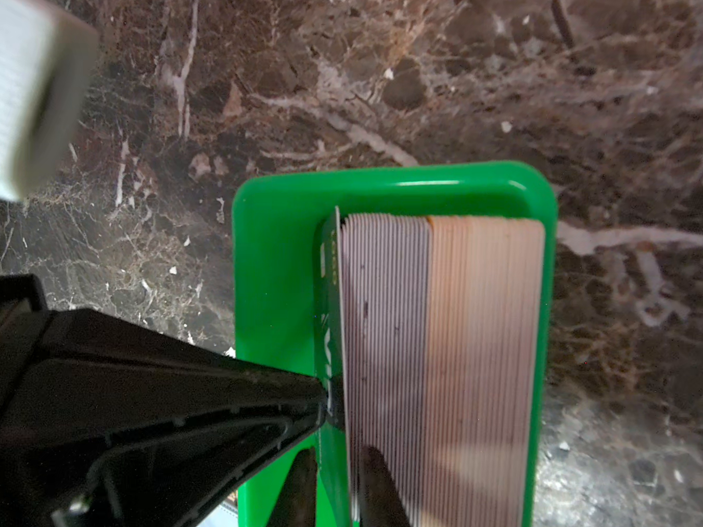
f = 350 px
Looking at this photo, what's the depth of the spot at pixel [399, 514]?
6.8 cm.
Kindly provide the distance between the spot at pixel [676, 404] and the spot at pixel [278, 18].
19.1 cm.
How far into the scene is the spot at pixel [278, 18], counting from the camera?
15.1 cm.
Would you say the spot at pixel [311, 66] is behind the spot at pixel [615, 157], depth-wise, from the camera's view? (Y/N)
Y.
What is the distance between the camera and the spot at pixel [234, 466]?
10.5 cm.
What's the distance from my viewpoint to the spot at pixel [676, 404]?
10.4 cm.
